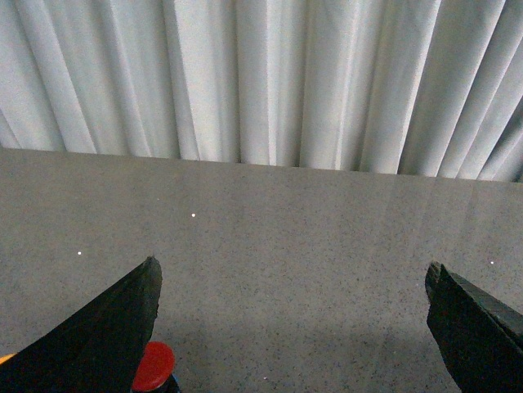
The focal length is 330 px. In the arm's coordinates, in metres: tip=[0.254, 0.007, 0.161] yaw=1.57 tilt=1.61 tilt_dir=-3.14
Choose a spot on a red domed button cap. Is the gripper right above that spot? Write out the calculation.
Red domed button cap: at (152, 367)
Going straight down, the gripper lands: below the image
Gap right in the image ~ -0.081 m
Gap up in the image ~ 0.068 m
Image right, in the arm's axes = (cos(yaw), sin(yaw)) = (cos(1.57), sin(1.57)) = (0.001, 1.000)
Image up, in the arm's axes = (-sin(yaw), cos(yaw)) = (-1.000, 0.001)
Move = gap right * image right + gap up * image up = -0.081 * (0.001, 1.000) + 0.068 * (-1.000, 0.001) = (-0.068, -0.081) m
Target = tip + move = (0.254, 0.007) + (-0.068, -0.081) = (0.186, -0.074) m
Length of the move = sqrt((-0.068)**2 + (-0.081)**2) = 0.106 m
Lined up (within 0.02 m)? 0.106 >= 0.02, so no
